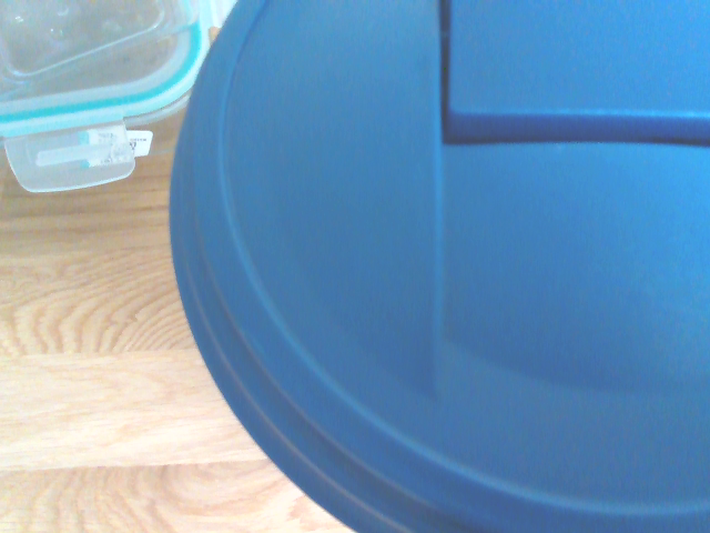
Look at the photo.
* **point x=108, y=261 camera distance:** 349mm
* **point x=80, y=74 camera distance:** 340mm
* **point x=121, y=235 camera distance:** 354mm
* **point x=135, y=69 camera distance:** 342mm
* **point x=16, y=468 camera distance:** 310mm
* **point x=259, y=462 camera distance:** 313mm
